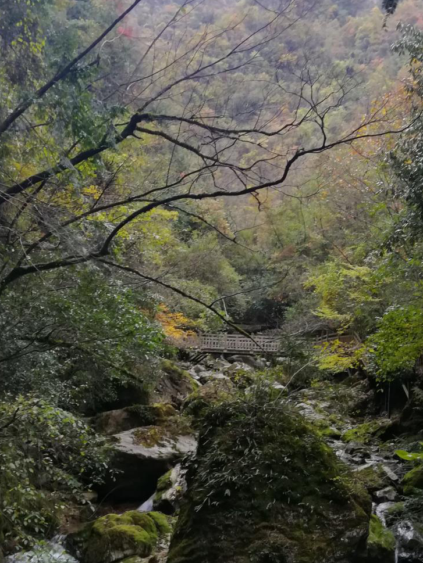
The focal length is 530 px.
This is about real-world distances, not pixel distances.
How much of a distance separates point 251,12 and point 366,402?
1292 centimetres

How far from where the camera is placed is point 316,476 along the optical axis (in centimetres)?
597

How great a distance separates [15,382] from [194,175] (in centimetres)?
368

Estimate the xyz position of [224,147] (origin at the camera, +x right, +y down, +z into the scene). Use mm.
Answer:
(133, -1360, 5530)

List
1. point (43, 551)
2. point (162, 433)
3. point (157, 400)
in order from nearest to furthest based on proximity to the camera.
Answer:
1. point (43, 551)
2. point (162, 433)
3. point (157, 400)

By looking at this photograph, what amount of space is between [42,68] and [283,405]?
19.5ft

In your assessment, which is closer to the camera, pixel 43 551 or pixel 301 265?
pixel 43 551

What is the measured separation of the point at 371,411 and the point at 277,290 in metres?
8.76

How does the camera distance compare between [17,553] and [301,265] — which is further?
[301,265]

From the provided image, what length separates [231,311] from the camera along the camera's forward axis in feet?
84.8

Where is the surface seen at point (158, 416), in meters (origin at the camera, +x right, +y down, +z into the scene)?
(-1.23, 3.17, 12.08)

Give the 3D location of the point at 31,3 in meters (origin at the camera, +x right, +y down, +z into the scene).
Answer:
(-2.72, -4.20, 8.38)

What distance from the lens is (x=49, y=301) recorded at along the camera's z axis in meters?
7.28

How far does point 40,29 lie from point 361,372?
13.1 m

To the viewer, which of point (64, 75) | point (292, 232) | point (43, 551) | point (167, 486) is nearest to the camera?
point (43, 551)

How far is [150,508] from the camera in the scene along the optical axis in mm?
9315

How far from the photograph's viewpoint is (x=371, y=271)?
552 inches

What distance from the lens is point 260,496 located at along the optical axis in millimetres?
5773

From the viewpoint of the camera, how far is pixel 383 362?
971 cm

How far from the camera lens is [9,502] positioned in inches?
235

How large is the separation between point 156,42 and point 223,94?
2.74ft

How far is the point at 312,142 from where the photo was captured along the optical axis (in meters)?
6.92
